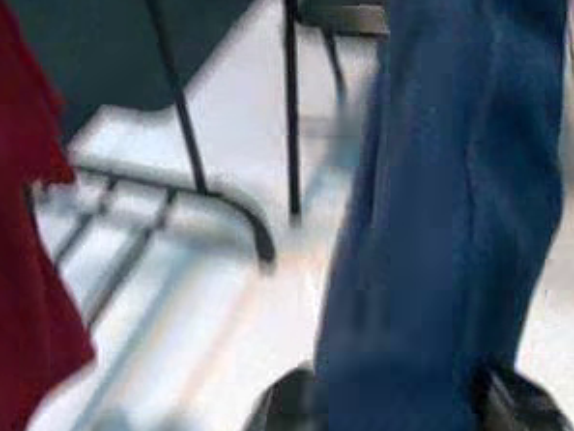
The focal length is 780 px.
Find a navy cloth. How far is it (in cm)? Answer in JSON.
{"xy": [455, 182], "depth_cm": 10.9}
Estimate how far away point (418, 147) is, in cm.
11.5
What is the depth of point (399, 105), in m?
0.125
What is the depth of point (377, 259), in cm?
10.7
